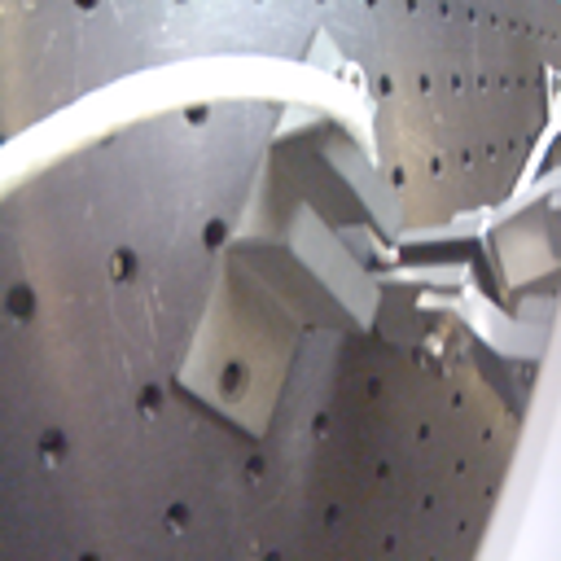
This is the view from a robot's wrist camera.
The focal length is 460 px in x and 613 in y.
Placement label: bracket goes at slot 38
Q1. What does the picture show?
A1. A grey bracket-like fixture sits on a metal surface dotted with holes, with a white cable arching over it and gripper parts at the right.

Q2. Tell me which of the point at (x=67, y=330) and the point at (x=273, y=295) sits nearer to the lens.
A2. the point at (x=67, y=330)

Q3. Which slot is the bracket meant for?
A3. Slot 38

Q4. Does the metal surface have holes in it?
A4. Yes, it has many holes.

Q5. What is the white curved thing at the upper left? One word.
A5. Cable

